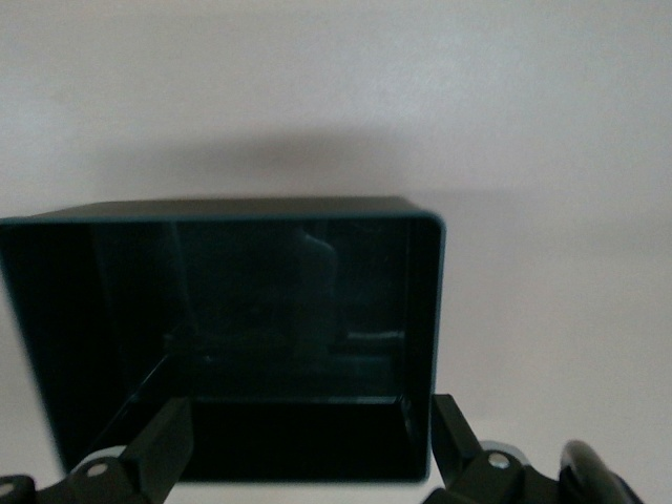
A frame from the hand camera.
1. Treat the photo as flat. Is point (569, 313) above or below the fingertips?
Above.
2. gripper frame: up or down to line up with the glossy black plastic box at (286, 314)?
Down.
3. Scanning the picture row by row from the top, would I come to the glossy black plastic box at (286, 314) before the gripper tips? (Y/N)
Y.
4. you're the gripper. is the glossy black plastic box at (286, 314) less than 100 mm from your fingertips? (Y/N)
N.
